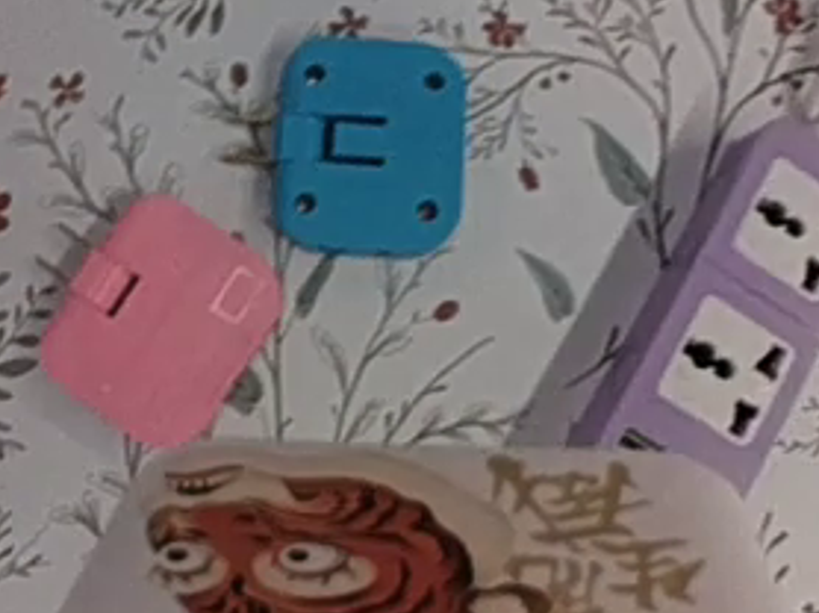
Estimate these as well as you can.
Suppose a fan blew on the pink adapter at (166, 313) from the side that faces away from the centre of the picture. Which way would it get pushed, right or left?
Answer: right
Sliding the purple power strip straight sideways in the image until it meets the pink adapter, which direction would it travel: right or left?
Answer: left
To centre the purple power strip by trimming the frame, which side should I trim, left or right?
Answer: left
